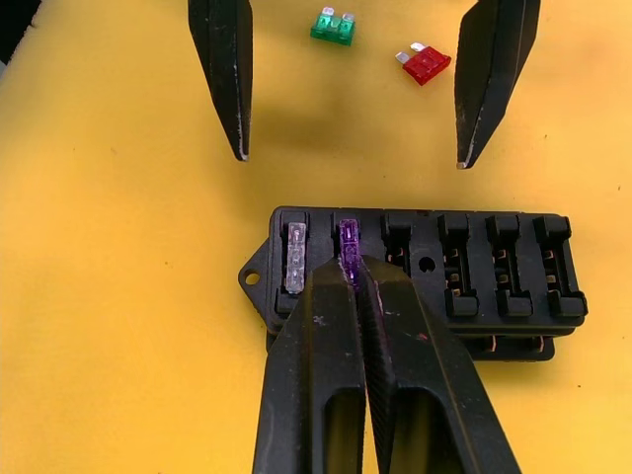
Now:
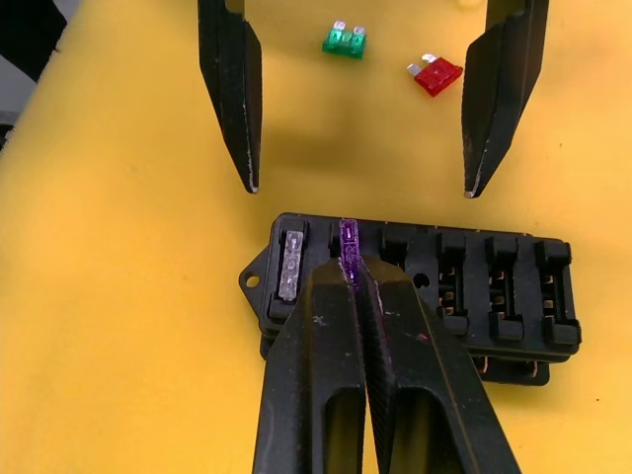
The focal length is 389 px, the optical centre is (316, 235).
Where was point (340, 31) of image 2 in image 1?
[328, 16]
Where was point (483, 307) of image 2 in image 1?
[489, 286]
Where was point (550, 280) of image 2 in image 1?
[551, 256]
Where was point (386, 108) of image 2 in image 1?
[377, 93]
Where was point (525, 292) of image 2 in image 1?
[529, 269]
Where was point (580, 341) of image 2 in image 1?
[586, 312]
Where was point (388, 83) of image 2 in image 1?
[378, 69]
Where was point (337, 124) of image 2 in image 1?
[328, 109]
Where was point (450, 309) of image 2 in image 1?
[457, 291]
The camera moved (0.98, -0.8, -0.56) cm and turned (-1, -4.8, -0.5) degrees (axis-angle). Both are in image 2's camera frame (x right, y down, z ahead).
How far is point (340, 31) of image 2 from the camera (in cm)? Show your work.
Match in image 1: (328, 16)
Lens distortion: small
Without the rotation = (328, 16) rotated by (1, 4.8, 0.5) degrees = (363, 6)
Disparity in y = 6 - 31 = -25 px
Pixels from centre = 6 - 235 = -229 px
Depth = (focal length * move down - pixels from centre * move ahead) / disparity = (389 * (-0.8) - (-229) * (-0.56)) / (-25) = (-311.2 - 128.24) / (-25) = -439.44 / (-25) = 17.6 cm
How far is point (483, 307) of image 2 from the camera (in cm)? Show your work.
Match in image 1: (489, 286)
Lens distortion: small
Without the rotation = (489, 286) rotated by (1, 4.8, 0.5) degrees = (529, 283)
Disparity in x = 529 - 483 = 46 px
Pixels from centre = 529 - 316 = 213 px
Depth = (focal length * move right - pixels from centre * move ahead) / disparity = (389 * 0.98 - 213 * (-0.56)) / 46 = (381.22 - (-119.28)) / 46 = 500.5 / 46 = 10.9 cm
